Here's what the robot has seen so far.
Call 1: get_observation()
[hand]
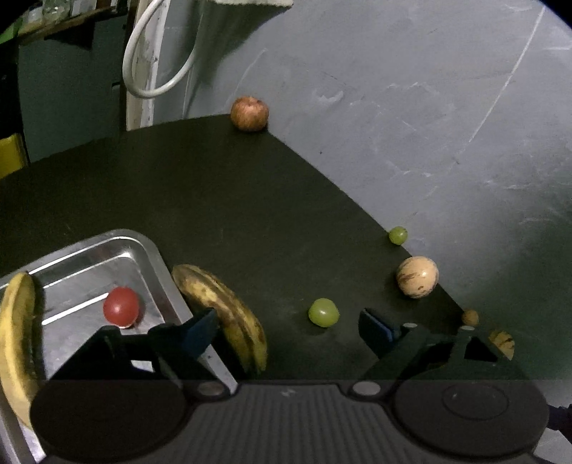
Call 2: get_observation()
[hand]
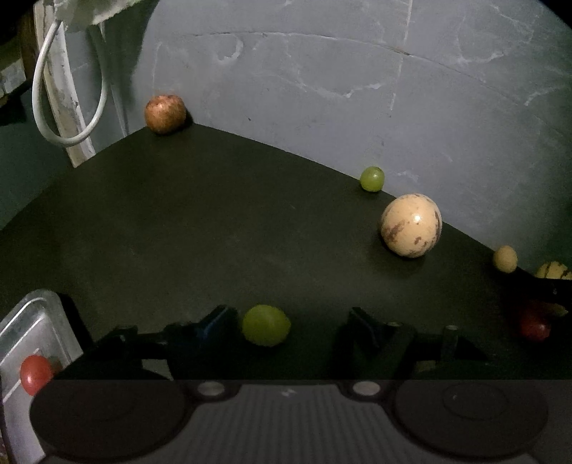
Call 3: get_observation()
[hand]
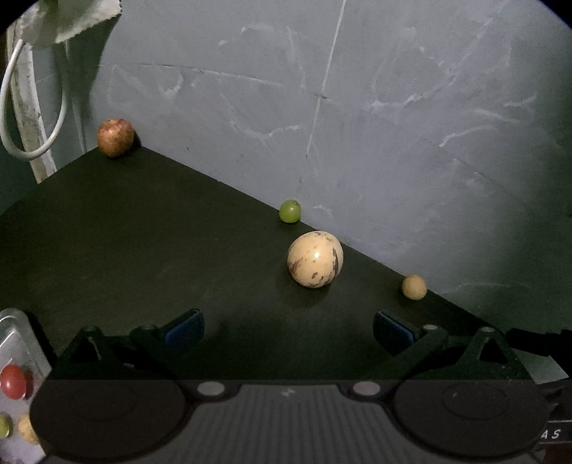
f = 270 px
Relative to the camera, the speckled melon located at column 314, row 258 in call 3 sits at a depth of 8.7 inches.
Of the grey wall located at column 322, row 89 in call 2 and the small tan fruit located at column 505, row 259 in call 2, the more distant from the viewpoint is the grey wall.
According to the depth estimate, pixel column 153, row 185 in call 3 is 12.1 inches from the camera.
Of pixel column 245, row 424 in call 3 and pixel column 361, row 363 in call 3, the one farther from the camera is pixel column 361, row 363 in call 3.
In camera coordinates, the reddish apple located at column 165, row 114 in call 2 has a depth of 12.0 inches.
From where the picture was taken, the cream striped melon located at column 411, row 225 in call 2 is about 6.9 inches away.
